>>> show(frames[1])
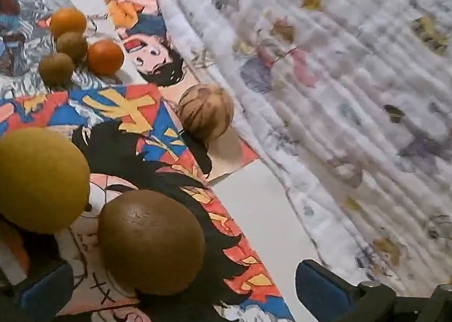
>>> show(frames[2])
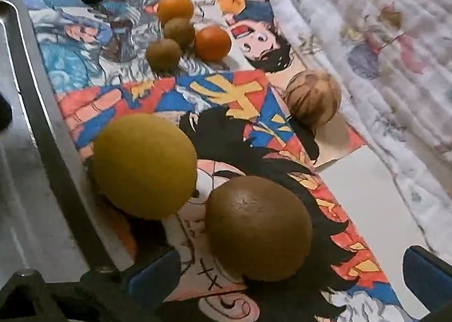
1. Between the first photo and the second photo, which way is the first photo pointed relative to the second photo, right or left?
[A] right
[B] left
[A]
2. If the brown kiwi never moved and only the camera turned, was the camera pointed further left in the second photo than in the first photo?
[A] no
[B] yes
[B]
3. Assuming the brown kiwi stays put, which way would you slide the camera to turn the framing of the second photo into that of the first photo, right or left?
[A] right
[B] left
[A]
